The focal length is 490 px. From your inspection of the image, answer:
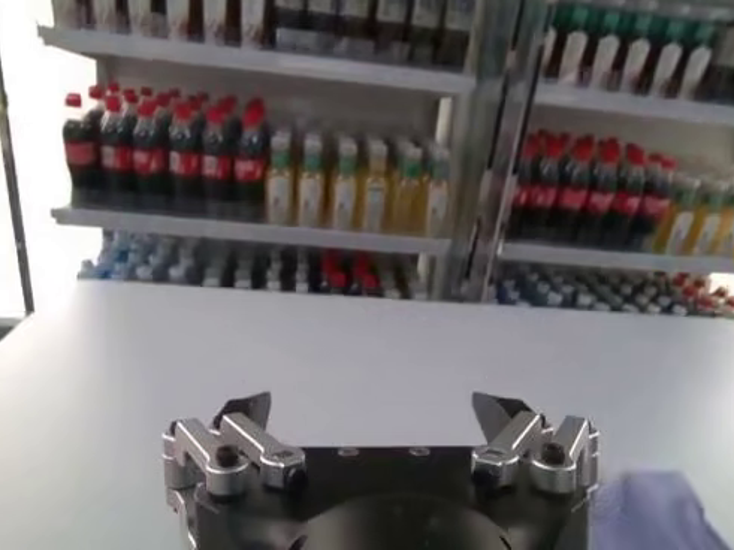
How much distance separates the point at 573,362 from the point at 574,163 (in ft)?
2.533

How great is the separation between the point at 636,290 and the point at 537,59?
2.575ft

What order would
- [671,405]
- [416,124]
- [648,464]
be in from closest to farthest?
[648,464] → [671,405] → [416,124]

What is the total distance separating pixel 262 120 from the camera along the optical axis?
3.671 ft

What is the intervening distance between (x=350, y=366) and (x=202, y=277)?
82.9 centimetres

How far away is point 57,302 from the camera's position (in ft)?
1.679

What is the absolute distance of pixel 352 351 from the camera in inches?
19.75

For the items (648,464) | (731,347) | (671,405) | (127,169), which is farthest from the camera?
(127,169)

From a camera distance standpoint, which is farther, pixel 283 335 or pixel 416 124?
pixel 416 124

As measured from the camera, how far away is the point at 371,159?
1102mm

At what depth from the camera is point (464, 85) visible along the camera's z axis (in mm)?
1056

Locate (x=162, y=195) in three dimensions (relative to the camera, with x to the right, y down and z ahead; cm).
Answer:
(-45.5, -17.7, 107.4)

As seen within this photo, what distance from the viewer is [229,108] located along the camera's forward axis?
1.146m

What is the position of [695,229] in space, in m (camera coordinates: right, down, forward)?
(0.815, -0.113, 1.257)

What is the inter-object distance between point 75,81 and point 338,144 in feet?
2.771

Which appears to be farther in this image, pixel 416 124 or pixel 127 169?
pixel 416 124

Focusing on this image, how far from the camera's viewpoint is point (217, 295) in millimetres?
578

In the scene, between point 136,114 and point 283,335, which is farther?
point 136,114

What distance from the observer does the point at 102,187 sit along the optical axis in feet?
3.456

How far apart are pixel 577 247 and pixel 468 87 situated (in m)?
0.468

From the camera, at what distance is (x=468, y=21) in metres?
1.062

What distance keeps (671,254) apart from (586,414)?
0.998 m

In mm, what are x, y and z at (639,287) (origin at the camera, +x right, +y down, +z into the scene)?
(777, 37, 1441)
